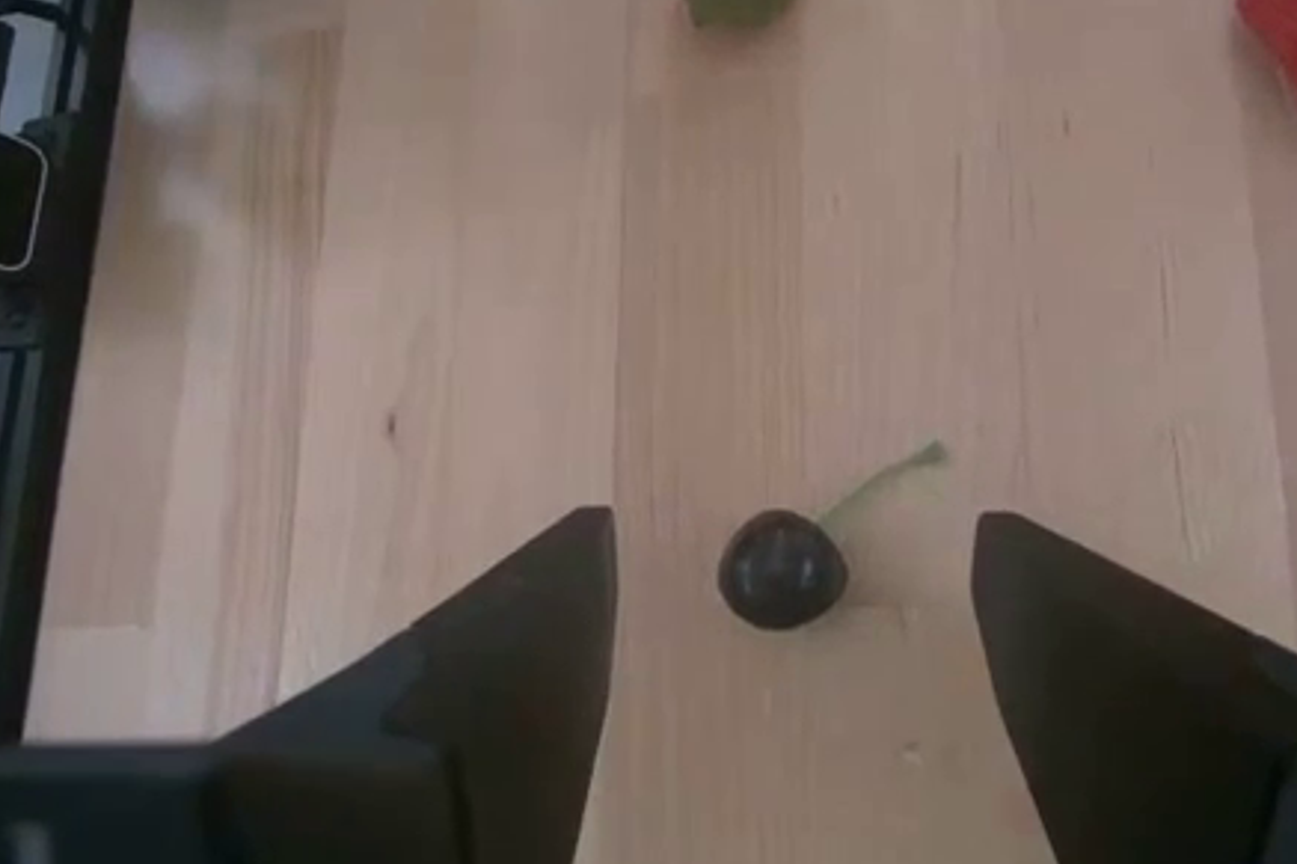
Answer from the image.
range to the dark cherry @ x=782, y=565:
19.4 centimetres.
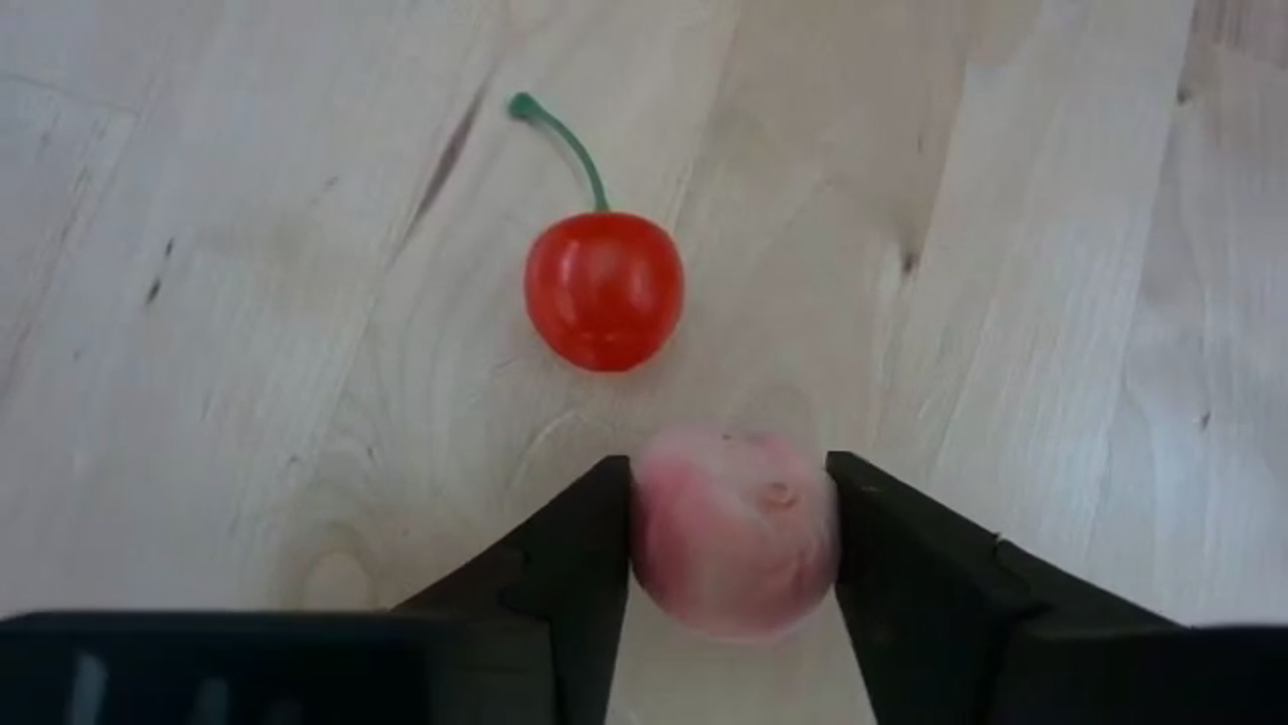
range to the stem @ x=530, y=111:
11.9 centimetres.
